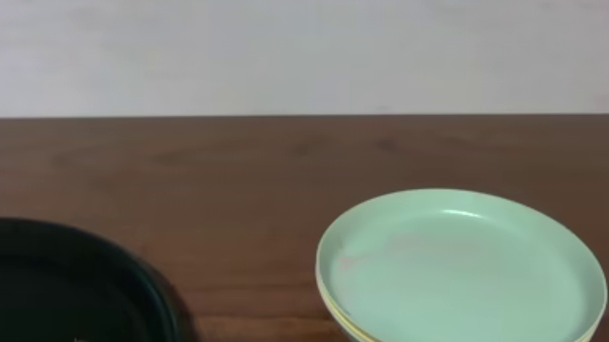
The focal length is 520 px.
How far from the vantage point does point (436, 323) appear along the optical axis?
322 mm

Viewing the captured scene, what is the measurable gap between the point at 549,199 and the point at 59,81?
531 mm

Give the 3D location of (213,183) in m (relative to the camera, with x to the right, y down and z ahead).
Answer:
(-0.083, 0.012, 0.491)

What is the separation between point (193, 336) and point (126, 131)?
1.081 ft

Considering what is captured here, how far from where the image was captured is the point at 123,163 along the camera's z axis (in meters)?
0.527

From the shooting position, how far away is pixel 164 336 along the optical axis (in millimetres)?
303

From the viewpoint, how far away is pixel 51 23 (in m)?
0.566

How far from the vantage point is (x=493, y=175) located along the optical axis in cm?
49.7

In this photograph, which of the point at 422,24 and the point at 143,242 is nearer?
the point at 143,242

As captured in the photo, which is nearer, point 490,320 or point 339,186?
point 490,320

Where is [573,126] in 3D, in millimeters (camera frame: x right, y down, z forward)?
(325, -54, 600)

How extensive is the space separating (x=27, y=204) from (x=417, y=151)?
1.217 ft

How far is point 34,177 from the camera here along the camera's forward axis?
19.80 inches

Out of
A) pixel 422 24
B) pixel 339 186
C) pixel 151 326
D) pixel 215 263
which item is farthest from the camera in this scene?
pixel 422 24

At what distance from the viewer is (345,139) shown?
57.2cm

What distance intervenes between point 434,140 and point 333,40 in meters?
0.160

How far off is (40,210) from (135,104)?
0.643 feet

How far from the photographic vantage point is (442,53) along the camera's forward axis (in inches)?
23.37

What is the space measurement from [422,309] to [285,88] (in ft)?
1.144

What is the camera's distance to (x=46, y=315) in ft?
1.114

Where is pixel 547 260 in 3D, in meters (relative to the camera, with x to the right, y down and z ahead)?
(0.177, 0.064, 0.359)

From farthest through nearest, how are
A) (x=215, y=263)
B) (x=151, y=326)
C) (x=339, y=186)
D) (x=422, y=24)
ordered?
(x=422, y=24), (x=339, y=186), (x=215, y=263), (x=151, y=326)

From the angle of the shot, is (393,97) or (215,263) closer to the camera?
(215,263)
